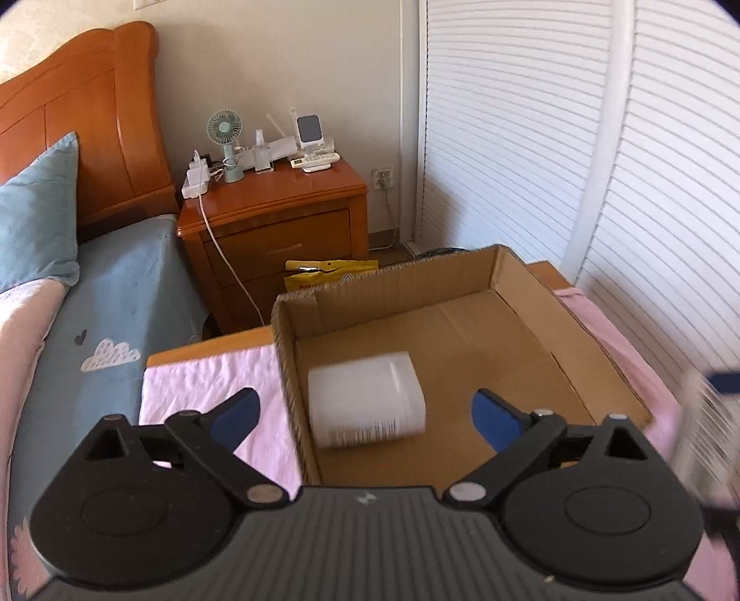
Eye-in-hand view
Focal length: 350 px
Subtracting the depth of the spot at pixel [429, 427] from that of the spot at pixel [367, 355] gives 6.3 cm.
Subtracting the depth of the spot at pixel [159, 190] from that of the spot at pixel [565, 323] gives -49.0 cm.
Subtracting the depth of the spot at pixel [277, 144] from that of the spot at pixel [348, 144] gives 17.7 cm.
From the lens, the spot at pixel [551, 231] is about 67.0 cm away.
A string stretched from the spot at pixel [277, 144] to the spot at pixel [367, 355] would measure 84.0 cm.
